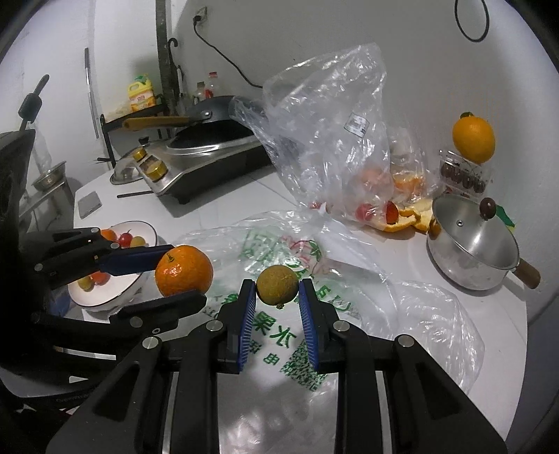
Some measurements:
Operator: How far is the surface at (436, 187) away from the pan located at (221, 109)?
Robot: 52.9 cm
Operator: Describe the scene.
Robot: A black gripper reaches over a white table covered with crinkled clear plastic. Round fruits, a bowl of colorful produce and metal cookware are spread around the table. Pale walls stand behind it.
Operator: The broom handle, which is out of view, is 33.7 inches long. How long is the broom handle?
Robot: 33.7 inches
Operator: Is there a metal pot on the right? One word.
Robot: Yes
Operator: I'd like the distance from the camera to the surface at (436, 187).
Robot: 31.0 cm
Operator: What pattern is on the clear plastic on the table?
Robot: Green leafy print
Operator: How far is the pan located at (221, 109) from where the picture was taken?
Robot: 48.9 cm
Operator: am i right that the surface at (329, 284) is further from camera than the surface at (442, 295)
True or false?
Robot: True
